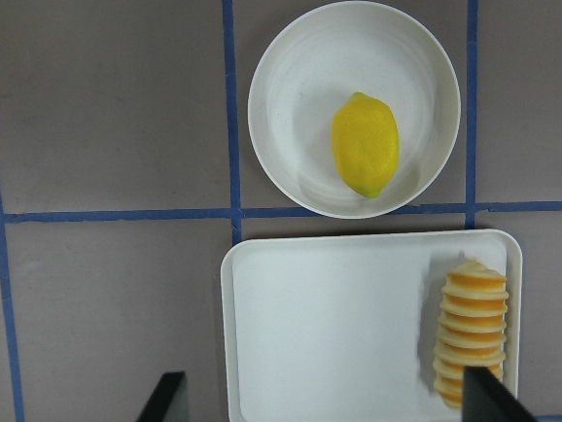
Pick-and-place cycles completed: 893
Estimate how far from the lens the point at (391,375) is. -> 47.7 centimeters
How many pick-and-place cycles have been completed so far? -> 893 cycles
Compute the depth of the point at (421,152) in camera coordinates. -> 44.2 centimeters
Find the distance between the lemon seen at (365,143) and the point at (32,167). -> 32.4 centimeters
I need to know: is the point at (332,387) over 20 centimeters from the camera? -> Yes
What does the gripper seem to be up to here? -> It seems to be picking up or placing the ridged, orange and cream object in the tray.
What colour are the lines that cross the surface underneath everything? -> The lines are dark blue.
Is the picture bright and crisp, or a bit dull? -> It's a bit dull and slightly soft, though everything is easy to make out.
